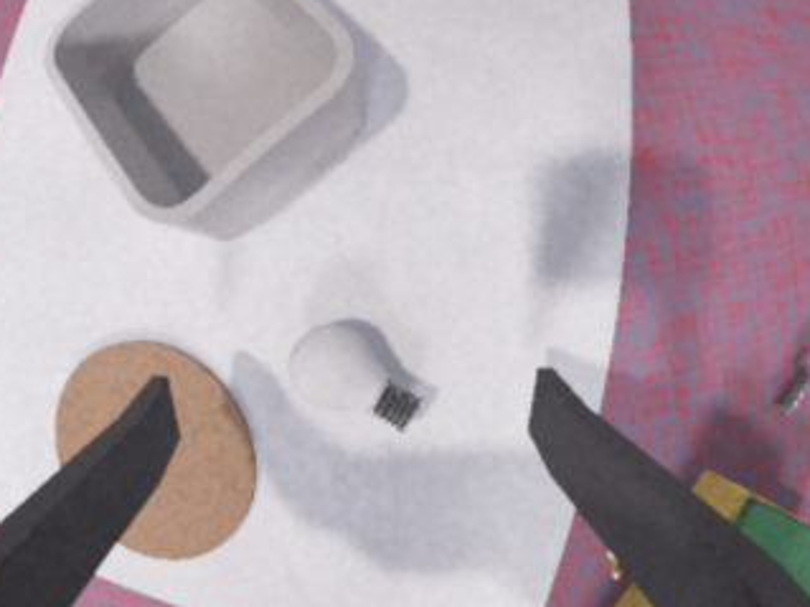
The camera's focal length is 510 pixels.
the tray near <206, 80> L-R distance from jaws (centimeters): left by 5.5
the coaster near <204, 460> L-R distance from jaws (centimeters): left by 5.4
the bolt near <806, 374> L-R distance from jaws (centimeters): right by 18.1
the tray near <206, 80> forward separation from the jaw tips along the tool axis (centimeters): 7.3
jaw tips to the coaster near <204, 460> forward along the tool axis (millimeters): 21
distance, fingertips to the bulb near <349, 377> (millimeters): 10
